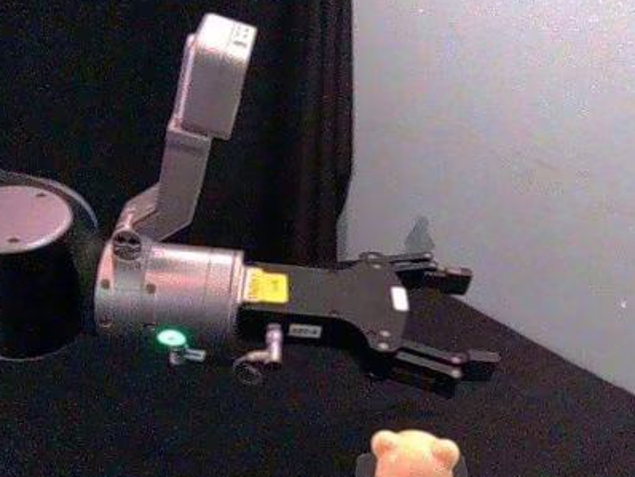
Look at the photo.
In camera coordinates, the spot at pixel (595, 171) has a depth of 565 mm.
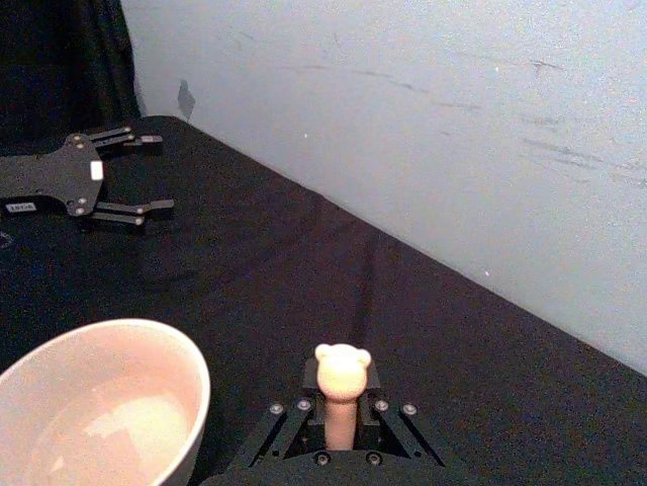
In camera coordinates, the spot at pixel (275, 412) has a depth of 129 mm.
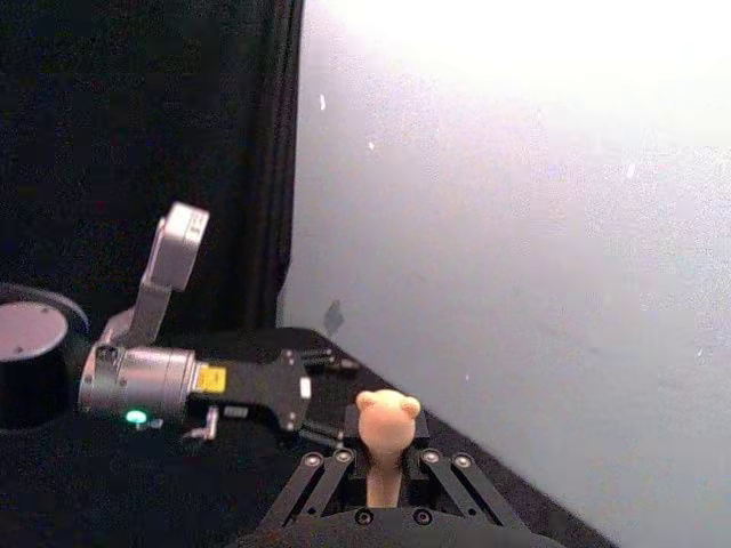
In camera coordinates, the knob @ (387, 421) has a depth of 138 mm.
